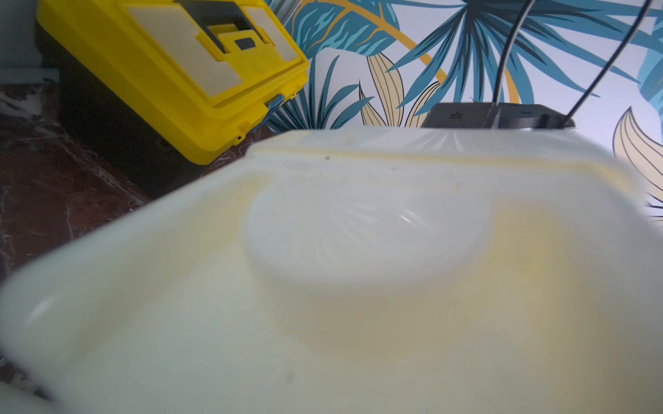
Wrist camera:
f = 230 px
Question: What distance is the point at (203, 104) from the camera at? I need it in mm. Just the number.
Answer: 230

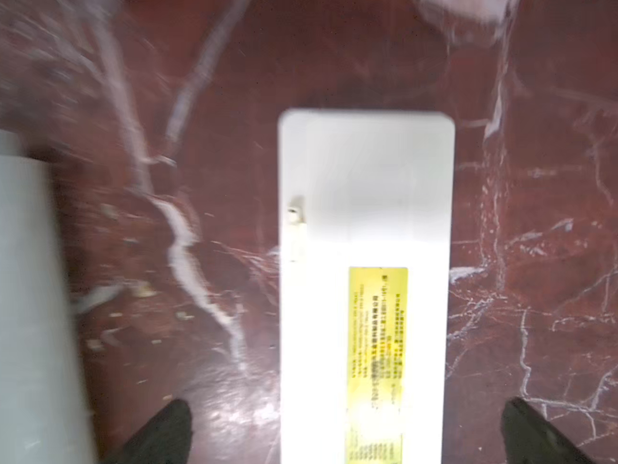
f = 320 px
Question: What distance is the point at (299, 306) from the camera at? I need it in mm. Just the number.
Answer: 173

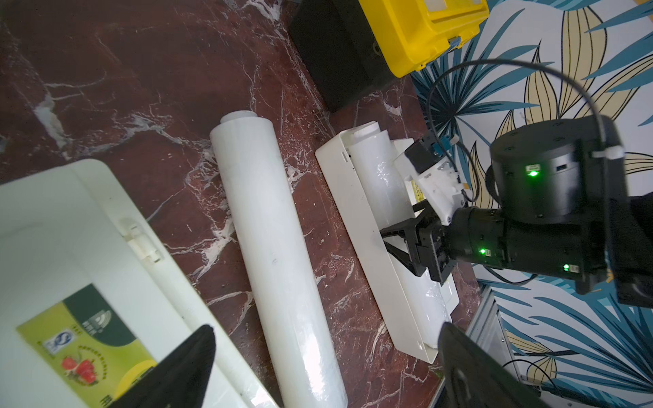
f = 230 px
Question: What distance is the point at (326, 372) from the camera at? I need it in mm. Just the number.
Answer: 236

